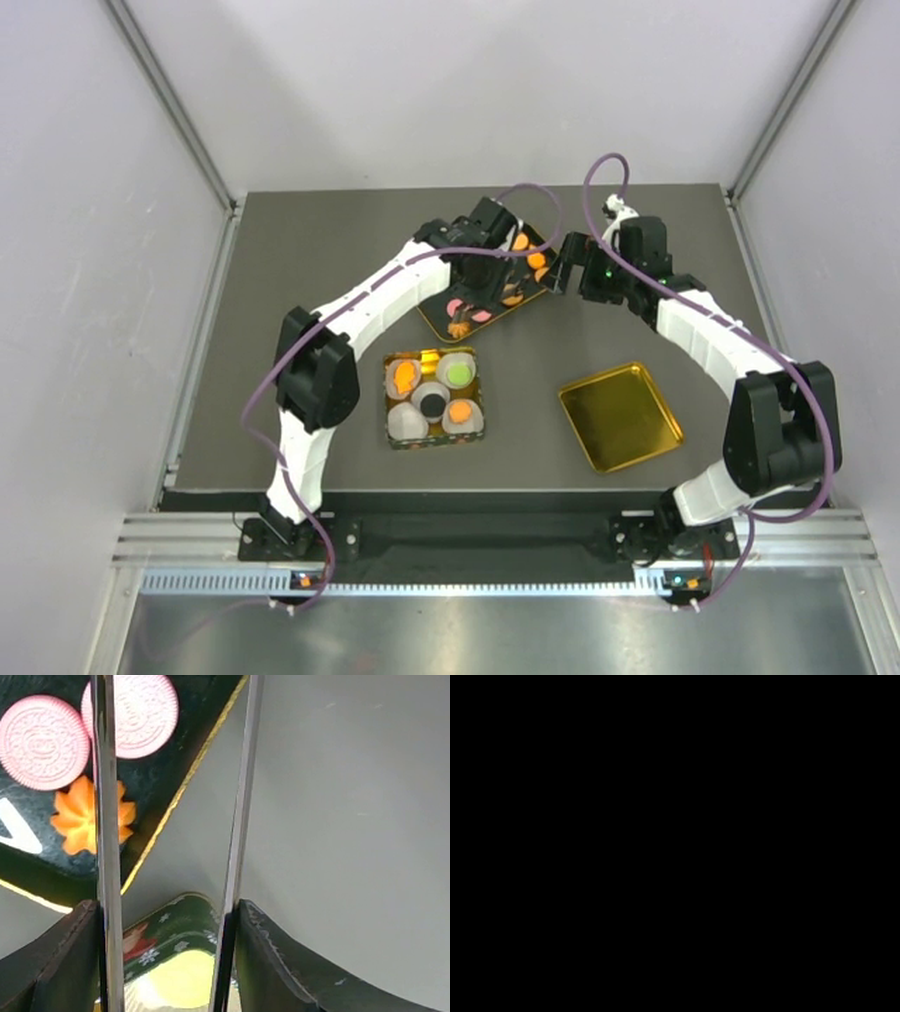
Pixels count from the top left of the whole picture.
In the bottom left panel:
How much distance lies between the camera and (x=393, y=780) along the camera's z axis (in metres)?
0.258

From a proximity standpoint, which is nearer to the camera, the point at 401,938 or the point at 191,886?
the point at 191,886

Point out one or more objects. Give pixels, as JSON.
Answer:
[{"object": "orange swirl", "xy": [88, 815]}]

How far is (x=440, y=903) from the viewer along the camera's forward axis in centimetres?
28.7

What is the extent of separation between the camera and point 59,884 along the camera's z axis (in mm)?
251

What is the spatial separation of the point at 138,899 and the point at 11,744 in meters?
0.107

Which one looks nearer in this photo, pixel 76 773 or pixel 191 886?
pixel 76 773

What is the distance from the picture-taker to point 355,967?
11.74 inches

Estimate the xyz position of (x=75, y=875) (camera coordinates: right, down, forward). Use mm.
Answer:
(-82, 17, 257)

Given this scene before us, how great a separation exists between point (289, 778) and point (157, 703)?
7.8cm

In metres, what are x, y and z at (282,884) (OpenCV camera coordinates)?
(0.031, 0.023, 0.274)

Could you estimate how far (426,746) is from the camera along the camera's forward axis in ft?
0.832

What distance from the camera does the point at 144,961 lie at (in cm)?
23.1

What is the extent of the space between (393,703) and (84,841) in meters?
0.166

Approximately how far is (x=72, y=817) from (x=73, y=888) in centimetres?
4.2

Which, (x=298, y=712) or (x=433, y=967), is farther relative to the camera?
(x=433, y=967)

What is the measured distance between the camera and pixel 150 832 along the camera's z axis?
235 millimetres

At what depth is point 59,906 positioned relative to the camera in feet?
0.791
